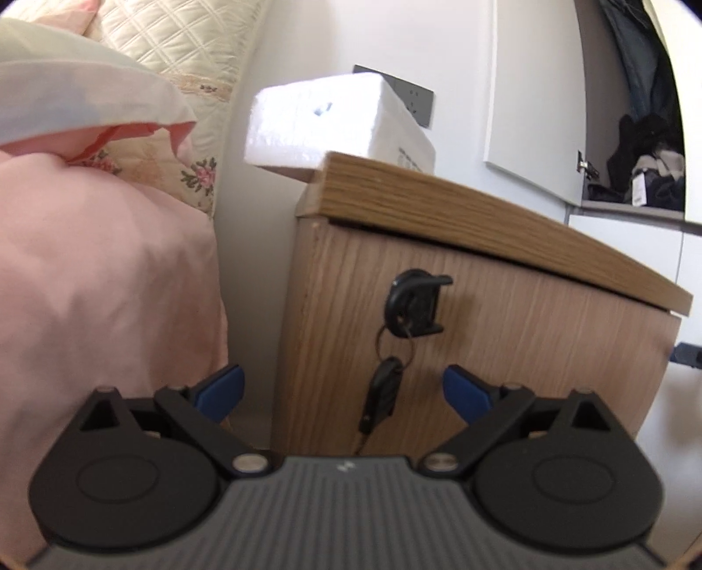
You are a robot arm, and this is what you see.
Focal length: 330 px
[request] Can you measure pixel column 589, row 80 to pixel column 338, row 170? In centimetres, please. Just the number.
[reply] 107.9
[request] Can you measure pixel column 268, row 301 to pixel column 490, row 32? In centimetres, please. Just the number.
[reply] 82.1
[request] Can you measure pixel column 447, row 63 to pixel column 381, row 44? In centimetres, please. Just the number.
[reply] 15.4
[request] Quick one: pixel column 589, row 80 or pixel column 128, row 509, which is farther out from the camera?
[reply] pixel column 589, row 80
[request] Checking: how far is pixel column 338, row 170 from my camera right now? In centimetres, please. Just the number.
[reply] 11.5
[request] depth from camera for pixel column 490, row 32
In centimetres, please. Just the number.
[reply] 54.6
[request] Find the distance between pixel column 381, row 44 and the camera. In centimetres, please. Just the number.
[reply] 50.8
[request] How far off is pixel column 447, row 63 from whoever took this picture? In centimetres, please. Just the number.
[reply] 55.0
